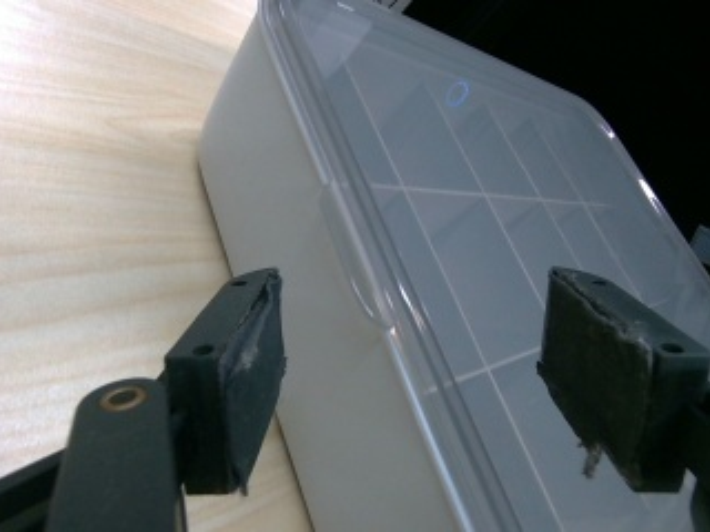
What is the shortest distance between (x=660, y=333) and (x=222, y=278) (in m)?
0.161

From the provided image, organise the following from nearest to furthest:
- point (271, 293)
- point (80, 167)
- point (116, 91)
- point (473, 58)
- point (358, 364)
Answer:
point (271, 293) → point (358, 364) → point (80, 167) → point (116, 91) → point (473, 58)

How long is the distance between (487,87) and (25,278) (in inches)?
9.84

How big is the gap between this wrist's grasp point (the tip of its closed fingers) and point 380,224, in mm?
28

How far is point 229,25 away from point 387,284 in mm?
226

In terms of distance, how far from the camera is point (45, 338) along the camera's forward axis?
149 mm

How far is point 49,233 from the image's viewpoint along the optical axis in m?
0.165

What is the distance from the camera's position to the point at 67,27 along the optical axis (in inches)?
8.30

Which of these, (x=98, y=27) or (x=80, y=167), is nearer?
(x=80, y=167)

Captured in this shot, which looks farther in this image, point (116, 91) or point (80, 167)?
point (116, 91)

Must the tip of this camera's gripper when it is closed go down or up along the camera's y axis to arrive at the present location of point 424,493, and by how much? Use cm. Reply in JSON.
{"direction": "down", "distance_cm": 4.9}

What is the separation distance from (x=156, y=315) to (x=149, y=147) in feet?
0.253

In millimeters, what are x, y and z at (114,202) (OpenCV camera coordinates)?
(-90, -24, 184)

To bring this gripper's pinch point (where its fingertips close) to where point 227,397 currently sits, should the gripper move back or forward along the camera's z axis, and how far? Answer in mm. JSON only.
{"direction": "back", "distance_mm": 38}

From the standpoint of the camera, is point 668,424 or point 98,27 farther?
point 98,27

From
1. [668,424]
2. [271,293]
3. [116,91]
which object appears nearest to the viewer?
[668,424]

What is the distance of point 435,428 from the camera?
0.371 feet

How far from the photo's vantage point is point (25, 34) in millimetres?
197

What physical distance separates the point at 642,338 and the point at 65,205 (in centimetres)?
18.0

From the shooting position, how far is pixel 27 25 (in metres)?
0.200

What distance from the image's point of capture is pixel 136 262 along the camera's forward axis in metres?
0.178

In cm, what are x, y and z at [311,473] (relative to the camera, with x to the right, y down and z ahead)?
(-1.4, 6.9, 16.1)

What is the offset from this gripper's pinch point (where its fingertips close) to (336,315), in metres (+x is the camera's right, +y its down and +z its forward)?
(-0.020, 0.007, 0.028)

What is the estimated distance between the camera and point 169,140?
0.214 metres

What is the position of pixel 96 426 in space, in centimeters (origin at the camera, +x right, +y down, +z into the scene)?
(-3.5, 2.2, 6.6)

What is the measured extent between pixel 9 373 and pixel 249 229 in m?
0.083

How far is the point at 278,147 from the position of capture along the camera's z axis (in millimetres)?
157
